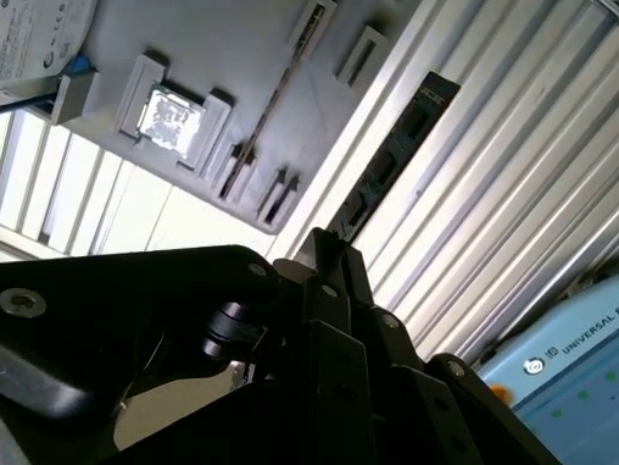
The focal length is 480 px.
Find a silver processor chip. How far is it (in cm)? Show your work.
Position in the image: (171, 118)
Edges: (143, 108), (197, 133)
Apparent size = √((197 - 143)² + (133 - 108)²) = 60 px
Physical size ≈ 3.7 cm
Depth = focal length · physical size / apparent size = 480 · 3.7 / 60 = 29.6 cm
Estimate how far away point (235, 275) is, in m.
0.103
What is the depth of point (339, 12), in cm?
29.3
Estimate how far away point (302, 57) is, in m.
0.305
